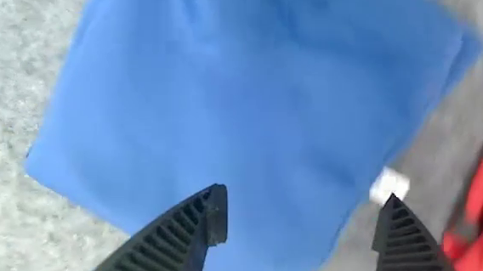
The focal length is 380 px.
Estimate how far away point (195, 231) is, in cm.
10.9
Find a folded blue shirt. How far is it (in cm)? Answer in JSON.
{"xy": [255, 86], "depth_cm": 18.7}
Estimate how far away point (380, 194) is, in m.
0.197
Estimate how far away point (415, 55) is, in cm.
17.8
